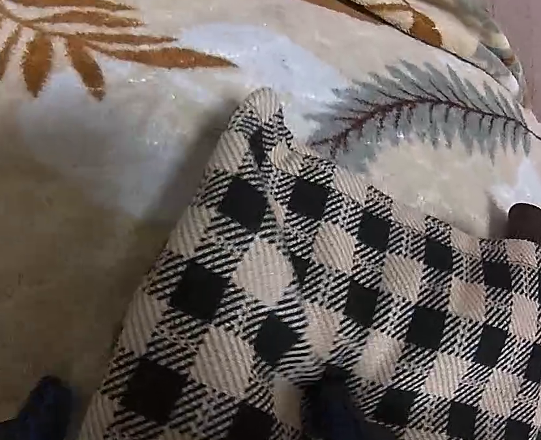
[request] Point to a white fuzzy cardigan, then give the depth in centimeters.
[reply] no white fuzzy cardigan in view
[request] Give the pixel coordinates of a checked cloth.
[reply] x=295, y=350
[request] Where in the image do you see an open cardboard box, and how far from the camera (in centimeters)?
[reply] no open cardboard box in this image
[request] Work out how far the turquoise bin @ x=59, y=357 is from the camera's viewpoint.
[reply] not in this picture
